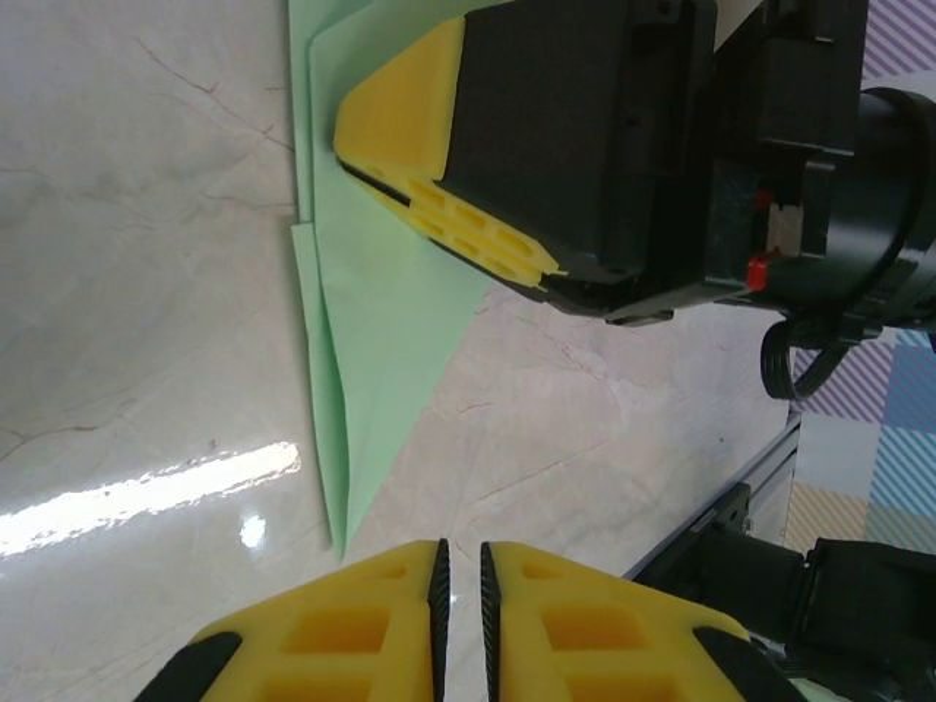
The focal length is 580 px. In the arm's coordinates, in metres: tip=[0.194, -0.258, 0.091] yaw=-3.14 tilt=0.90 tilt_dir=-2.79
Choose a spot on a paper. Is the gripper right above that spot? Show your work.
Paper: pixel (391, 303)
Where the gripper would land: (227, 460)
Gap right in the image ~ 0.054 m
Gap up in the image ~ 0.034 m
Image right, in the arm's axes = (cos(yaw), sin(yaw)) = (cos(-3.14), sin(-3.14)) = (-1.000, -0.002)
Image up, in the arm's axes = (-sin(yaw), cos(yaw)) = (0.002, -1.000)
Move = gap right * image right + gap up * image up = 0.054 * (-1.000, -0.002) + 0.034 * (0.002, -1.000) = (-0.054, -0.034) m
Target = tip + move = (0.194, -0.258) + (-0.054, -0.034) = (0.140, -0.292) m
Distance to move = sqrt((-0.054)**2 + (-0.034)**2) = 0.064 m
Lined up (within 0.02 m)? 0.064 >= 0.02, so no
